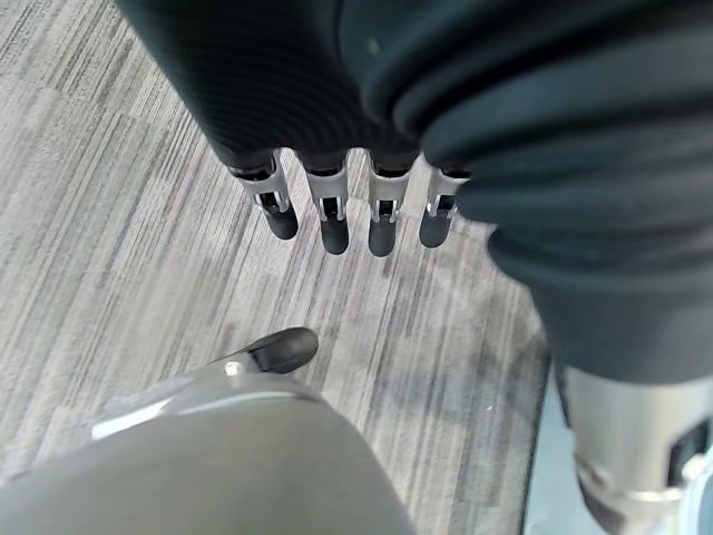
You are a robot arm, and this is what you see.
1. Pixel 172,327 is how far from the camera in centimeters? Answer in JSON.
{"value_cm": 50.7}
2. How far from the camera would you say pixel 393,207 is in centimeters? Answer in JSON.
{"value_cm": 14.8}
3. So how far is pixel 85,294 from pixel 391,157 in centimeters? Answer in JSON.
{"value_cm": 55.8}
4. Not the pixel distance, the real one: how far is pixel 562,55 from pixel 172,327 in centimeters? Answer in JSON.
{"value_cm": 56.1}
5. Work out whether pixel 58,242 or pixel 391,157 is the more distant one. Answer in JSON.
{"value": "pixel 58,242"}
6. Please estimate how far pixel 565,449 lies from pixel 58,242. Give it in centimeters. Answer in JSON.
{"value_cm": 81.3}
